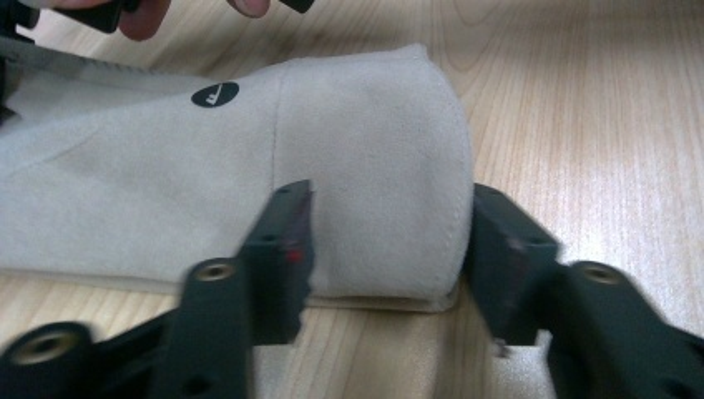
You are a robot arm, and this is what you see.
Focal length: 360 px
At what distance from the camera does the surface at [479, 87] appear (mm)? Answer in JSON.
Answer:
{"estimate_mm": 142}
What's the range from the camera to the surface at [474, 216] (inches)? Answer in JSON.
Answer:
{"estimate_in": 3.4}
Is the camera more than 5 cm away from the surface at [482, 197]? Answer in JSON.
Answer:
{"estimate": true}
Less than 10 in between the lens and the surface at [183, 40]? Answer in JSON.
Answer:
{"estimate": true}
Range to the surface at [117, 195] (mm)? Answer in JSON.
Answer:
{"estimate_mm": 106}
